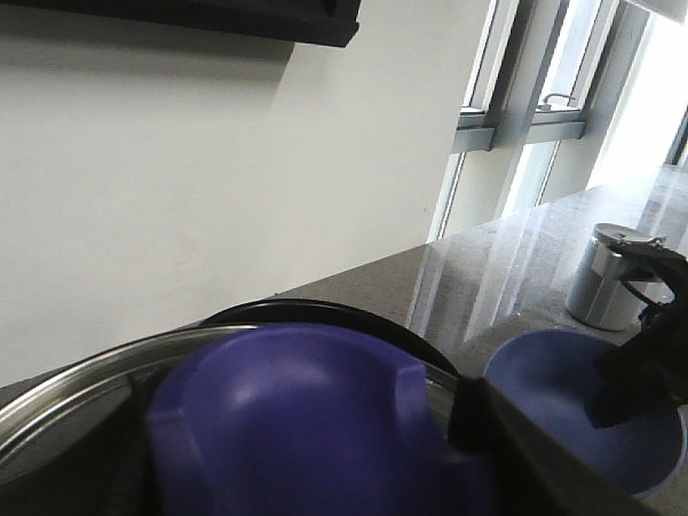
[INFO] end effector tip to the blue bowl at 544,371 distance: 417 millimetres
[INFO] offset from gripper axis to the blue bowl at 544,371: 193 millimetres right, 192 millimetres down
